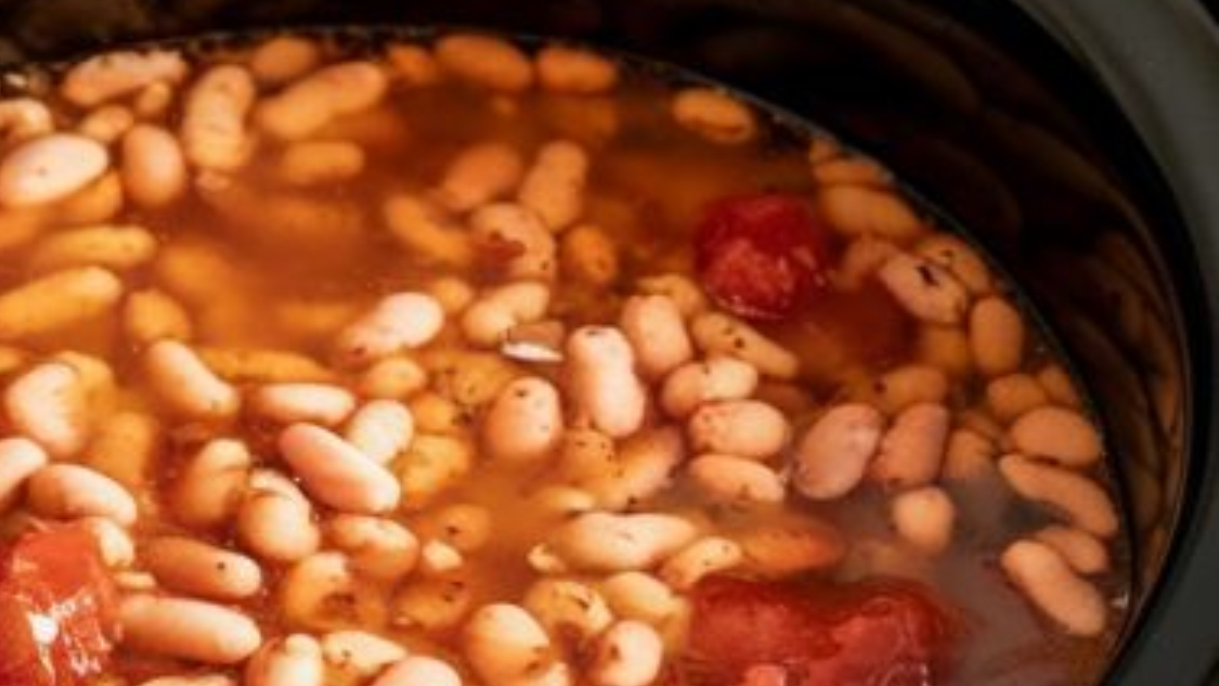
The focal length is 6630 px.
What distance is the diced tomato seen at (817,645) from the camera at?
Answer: 90.2 cm
